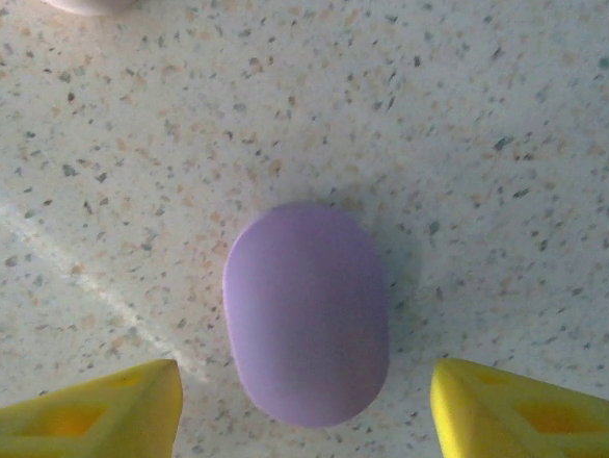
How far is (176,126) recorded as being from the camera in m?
0.118

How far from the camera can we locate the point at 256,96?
117 mm

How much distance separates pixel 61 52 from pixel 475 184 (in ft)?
0.415

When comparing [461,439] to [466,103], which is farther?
[466,103]

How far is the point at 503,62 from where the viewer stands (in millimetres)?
117

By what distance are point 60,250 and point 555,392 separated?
13.2 cm

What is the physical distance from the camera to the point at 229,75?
11.6 cm

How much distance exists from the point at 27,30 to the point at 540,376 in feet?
0.616

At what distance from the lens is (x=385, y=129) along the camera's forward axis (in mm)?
119

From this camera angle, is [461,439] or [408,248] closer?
[461,439]

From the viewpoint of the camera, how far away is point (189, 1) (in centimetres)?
11.3

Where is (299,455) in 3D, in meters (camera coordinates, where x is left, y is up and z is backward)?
(0.002, -0.075, -0.135)

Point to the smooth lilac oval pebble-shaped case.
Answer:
[306,314]

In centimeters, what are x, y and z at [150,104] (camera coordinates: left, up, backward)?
(4.5, 3.6, -11.7)

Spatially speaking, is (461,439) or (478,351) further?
(478,351)

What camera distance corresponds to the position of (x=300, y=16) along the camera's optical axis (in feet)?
0.374

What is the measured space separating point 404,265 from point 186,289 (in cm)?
6.8

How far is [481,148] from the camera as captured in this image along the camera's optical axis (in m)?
0.120
